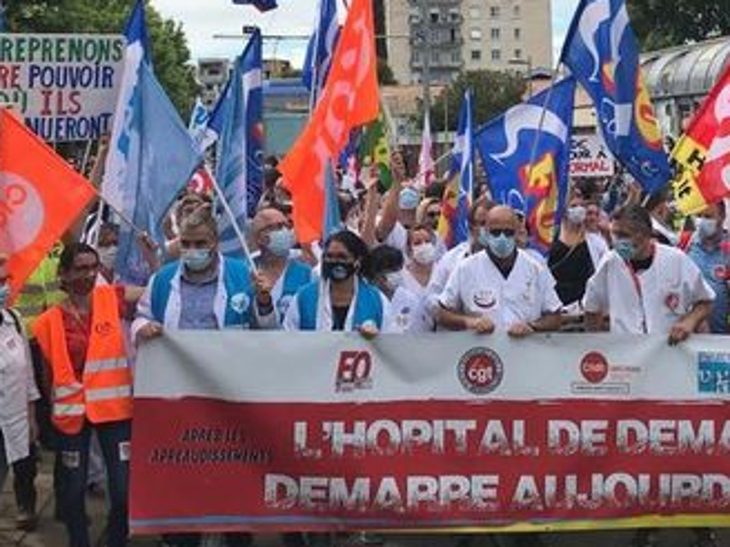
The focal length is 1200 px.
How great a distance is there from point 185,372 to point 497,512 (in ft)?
5.82

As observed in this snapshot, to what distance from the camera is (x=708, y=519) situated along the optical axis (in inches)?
250

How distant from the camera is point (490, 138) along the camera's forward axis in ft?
27.5

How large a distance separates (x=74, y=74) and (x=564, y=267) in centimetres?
362

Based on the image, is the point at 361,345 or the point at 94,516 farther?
the point at 94,516

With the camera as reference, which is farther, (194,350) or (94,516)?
(94,516)

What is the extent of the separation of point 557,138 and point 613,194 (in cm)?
758

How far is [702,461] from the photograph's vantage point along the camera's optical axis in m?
6.34

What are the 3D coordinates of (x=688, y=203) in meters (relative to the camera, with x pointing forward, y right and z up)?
(7.97, 2.18, 0.47)

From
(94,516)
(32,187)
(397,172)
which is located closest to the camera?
(32,187)

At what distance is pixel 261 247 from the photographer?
24.3 ft

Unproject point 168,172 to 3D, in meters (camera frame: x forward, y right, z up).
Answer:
(6.69, -1.08, 0.56)

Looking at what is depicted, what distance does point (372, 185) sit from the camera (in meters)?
8.72

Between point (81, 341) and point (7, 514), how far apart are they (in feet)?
6.16

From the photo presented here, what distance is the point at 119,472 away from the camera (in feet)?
20.3

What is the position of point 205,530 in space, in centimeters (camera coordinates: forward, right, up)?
(625, -80, -130)

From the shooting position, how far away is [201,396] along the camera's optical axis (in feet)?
20.5

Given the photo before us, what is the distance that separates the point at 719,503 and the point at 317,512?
84.1 inches

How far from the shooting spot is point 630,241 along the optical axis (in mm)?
6664

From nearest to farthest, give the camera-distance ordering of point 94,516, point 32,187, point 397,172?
1. point 32,187
2. point 94,516
3. point 397,172

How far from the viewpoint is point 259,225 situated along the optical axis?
294 inches

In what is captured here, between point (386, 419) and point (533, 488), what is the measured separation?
33.8 inches

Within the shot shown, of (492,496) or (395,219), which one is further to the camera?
(395,219)
